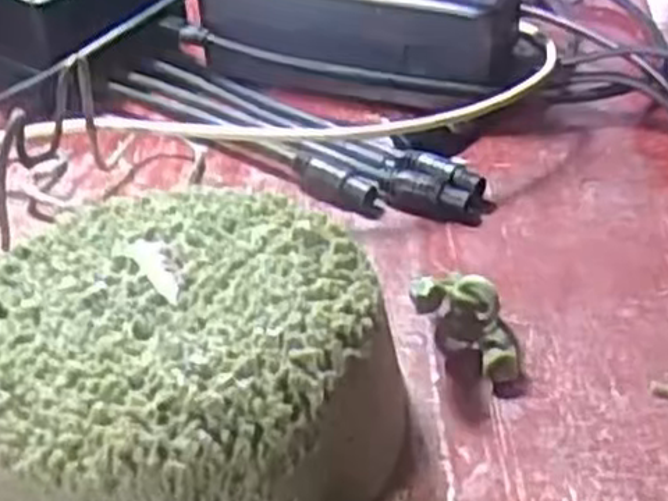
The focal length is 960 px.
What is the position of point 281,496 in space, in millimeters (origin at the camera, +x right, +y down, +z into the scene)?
(-11, 53, 217)

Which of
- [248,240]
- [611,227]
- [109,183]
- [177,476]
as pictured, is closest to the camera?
[177,476]

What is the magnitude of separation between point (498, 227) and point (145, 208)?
0.405ft

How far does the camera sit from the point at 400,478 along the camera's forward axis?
0.246 metres

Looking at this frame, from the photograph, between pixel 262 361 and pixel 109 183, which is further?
pixel 109 183

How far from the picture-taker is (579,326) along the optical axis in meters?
0.288

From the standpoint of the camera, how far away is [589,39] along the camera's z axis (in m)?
0.422

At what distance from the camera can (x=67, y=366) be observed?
22.4cm

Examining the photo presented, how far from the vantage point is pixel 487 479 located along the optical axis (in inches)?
9.62

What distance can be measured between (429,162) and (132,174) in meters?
0.109

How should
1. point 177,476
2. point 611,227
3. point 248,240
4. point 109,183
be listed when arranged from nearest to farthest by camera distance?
point 177,476 → point 248,240 → point 611,227 → point 109,183

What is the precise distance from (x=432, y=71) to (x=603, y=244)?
0.334ft

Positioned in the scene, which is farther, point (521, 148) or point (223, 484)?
point (521, 148)

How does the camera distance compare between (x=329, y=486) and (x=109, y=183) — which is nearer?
(x=329, y=486)

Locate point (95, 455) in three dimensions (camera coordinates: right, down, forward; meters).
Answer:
(-0.047, 0.041, 0.206)

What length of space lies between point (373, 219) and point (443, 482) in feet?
0.389

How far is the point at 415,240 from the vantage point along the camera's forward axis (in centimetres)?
32.6

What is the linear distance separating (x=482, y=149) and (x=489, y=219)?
4.8 cm

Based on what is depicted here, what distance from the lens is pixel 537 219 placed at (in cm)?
33.3

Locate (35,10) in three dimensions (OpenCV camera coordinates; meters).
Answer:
(-0.112, -0.092, 0.381)

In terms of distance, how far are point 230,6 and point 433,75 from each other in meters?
0.093

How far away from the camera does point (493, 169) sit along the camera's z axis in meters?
0.362

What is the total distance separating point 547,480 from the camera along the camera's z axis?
0.795ft
